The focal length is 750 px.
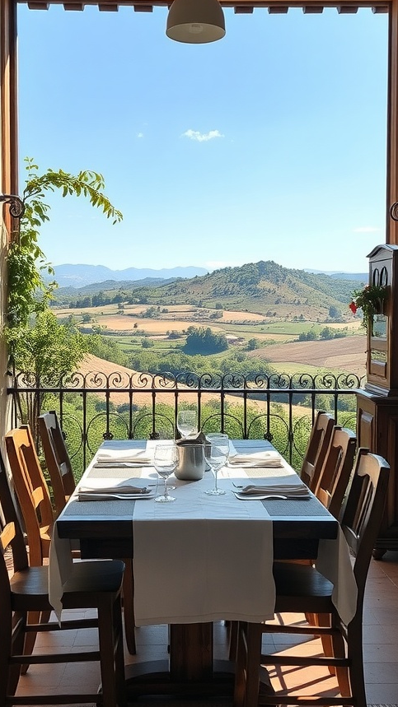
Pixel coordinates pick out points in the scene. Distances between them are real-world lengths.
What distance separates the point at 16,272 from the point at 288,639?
9.56ft

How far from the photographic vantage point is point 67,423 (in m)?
6.52

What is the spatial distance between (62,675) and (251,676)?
1.00 metres

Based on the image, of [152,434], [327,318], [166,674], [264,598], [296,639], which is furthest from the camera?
[327,318]

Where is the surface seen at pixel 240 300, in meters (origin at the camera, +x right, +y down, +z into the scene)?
(0.45, -0.59, 8.28)

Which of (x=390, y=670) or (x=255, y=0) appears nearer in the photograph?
(x=390, y=670)

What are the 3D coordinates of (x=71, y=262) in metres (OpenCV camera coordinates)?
(-1.61, -1.14, 9.42)

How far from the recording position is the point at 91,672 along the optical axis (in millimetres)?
3090

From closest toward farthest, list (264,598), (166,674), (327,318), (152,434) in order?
(264,598), (166,674), (152,434), (327,318)

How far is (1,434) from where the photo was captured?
484 centimetres

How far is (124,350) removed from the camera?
24.7 feet

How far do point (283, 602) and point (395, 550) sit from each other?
2258 mm

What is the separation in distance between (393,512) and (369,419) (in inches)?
22.7

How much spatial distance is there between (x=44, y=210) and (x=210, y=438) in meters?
2.72

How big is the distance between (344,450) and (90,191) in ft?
10.0

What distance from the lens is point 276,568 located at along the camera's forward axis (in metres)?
2.84

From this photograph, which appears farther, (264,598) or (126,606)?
(126,606)

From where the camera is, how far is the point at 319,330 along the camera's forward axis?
26.5 feet

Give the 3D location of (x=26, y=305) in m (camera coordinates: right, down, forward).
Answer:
(-1.16, -0.32, 5.03)

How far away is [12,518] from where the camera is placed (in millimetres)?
2761

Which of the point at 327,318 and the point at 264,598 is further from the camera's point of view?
the point at 327,318

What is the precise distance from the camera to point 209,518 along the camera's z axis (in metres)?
2.45

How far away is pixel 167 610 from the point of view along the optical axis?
242cm
